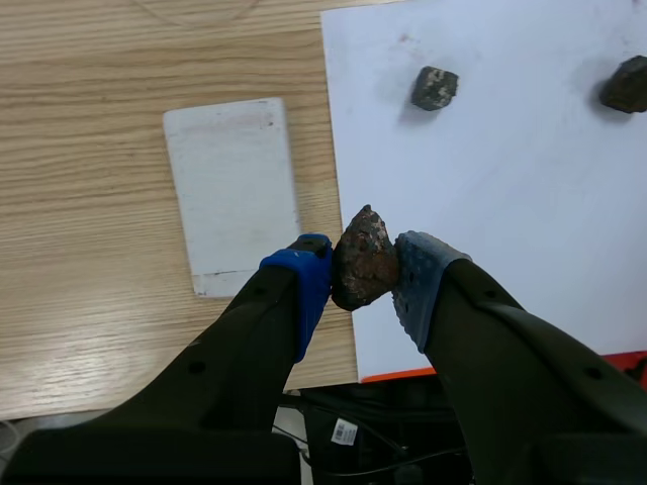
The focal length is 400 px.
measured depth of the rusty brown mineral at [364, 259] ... 4.7 in.
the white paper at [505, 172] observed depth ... 8.5 in.
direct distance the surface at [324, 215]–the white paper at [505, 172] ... 4.0 in.
